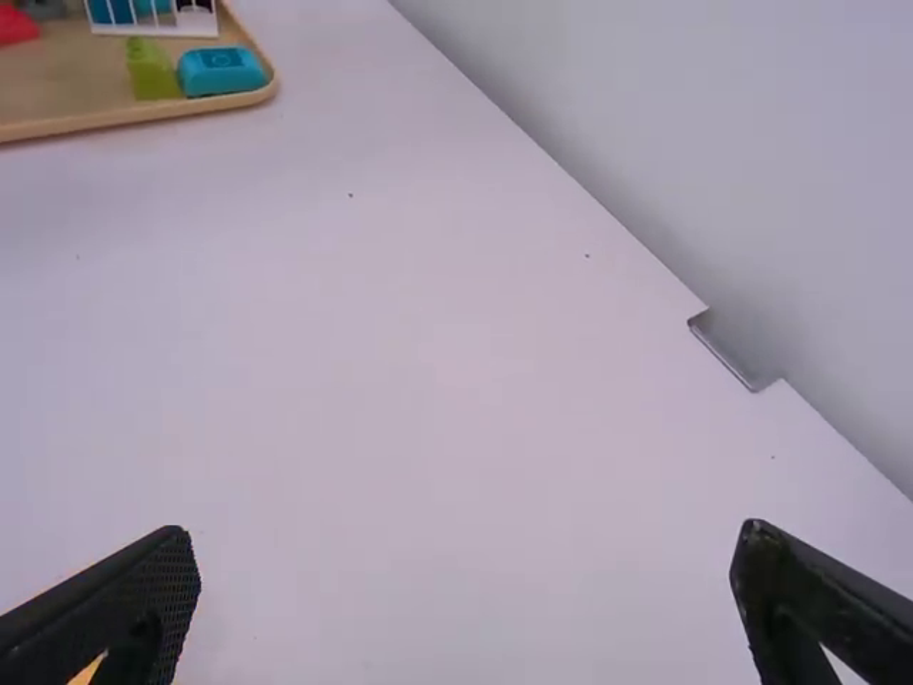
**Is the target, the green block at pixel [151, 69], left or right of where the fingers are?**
left

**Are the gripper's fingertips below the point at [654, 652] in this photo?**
no

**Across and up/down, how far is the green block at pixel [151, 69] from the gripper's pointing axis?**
left: 22.6 centimeters, up: 8.0 centimeters

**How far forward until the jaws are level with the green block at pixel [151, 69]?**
roughly 38.0 centimeters

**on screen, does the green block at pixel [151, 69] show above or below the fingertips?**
above

